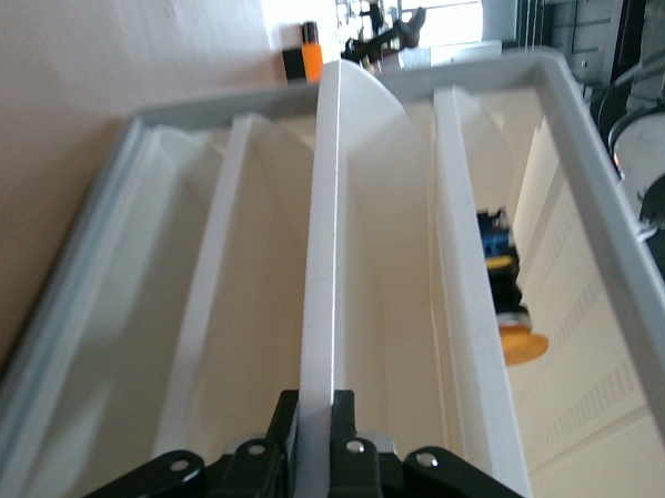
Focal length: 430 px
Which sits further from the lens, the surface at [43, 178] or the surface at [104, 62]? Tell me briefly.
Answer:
The more distant is the surface at [104, 62].
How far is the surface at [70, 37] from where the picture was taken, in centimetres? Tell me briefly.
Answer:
About 25.8 cm.
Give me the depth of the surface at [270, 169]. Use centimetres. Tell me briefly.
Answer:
Looks like 30.9 cm.
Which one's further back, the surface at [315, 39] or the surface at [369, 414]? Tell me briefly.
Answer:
The more distant is the surface at [315, 39].
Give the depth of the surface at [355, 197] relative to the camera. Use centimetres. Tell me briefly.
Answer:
I'd estimate 29.5 cm.
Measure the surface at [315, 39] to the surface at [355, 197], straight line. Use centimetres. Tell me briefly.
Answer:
The distance is about 65.5 cm.
